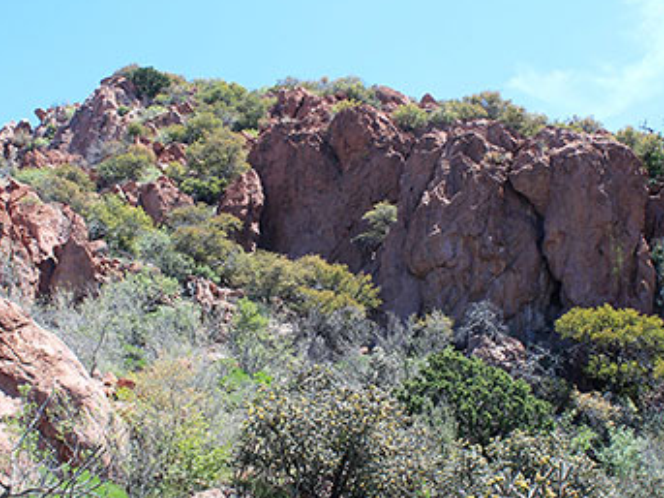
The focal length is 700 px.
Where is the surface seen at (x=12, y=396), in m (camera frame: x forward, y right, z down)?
(8.32, -3.86, 1.78)

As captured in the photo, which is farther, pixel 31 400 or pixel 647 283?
pixel 647 283

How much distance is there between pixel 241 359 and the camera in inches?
714

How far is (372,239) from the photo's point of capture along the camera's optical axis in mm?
27553

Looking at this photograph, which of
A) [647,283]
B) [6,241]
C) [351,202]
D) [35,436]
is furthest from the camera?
[351,202]

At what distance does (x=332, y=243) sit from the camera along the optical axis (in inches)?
1117

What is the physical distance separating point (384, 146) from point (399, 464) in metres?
21.2

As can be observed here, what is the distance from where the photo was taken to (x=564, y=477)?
5103 millimetres

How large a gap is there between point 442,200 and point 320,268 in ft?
16.6

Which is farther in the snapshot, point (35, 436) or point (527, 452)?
point (527, 452)

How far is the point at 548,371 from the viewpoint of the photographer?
70.4 feet

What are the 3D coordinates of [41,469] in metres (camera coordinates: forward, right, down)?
(6.56, -2.78, 2.11)

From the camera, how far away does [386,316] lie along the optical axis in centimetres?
2461

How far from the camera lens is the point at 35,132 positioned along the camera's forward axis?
44654 mm

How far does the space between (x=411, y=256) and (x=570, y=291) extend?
5.56m

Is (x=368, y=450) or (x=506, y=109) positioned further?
(x=506, y=109)

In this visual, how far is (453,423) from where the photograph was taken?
13221mm

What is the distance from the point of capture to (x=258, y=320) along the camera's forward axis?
20.8 metres

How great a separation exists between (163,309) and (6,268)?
13.5 feet

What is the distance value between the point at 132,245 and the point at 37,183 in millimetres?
4991

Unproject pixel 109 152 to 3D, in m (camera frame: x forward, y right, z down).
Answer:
(32.87, -10.52, -4.57)

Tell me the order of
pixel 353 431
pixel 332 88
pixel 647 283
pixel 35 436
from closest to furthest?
pixel 35 436 → pixel 353 431 → pixel 647 283 → pixel 332 88

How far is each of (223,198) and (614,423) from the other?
1712cm
